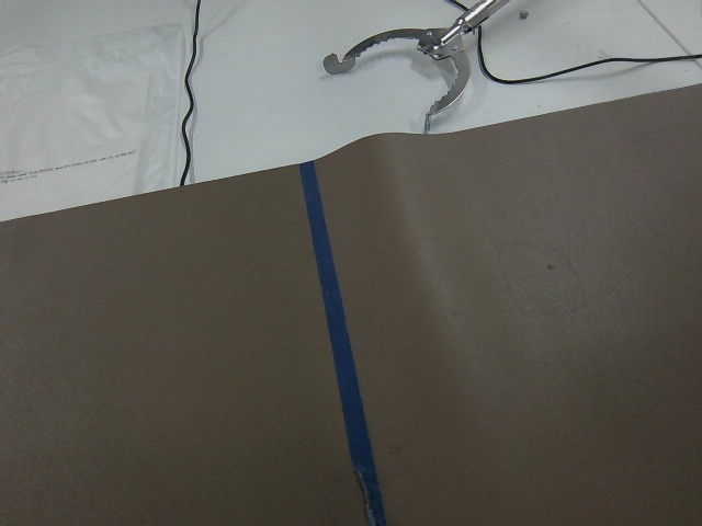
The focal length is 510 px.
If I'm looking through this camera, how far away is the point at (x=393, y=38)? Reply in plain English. 562 millimeters or so.
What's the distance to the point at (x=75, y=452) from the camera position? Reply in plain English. 247 millimeters, roughly.
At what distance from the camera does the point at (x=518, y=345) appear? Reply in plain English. Depth: 256 millimeters.
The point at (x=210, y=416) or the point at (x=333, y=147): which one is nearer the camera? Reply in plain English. That's the point at (x=210, y=416).
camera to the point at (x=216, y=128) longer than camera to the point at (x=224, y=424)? Yes
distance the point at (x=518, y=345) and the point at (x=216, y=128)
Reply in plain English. 396 millimeters or so.
